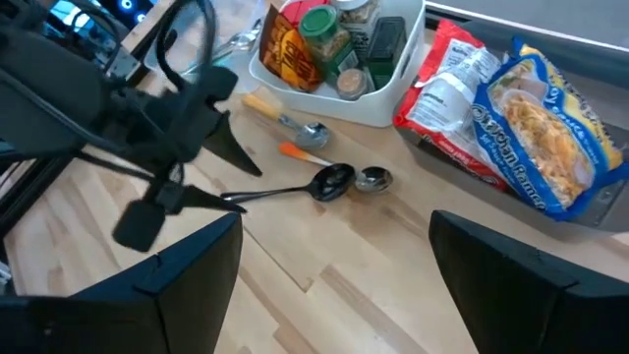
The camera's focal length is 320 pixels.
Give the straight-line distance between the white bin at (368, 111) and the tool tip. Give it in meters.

Approximately 0.272 metres.

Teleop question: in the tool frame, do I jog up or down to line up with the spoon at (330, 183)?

Down.

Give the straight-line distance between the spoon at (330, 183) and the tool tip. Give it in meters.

Approximately 0.258 metres.

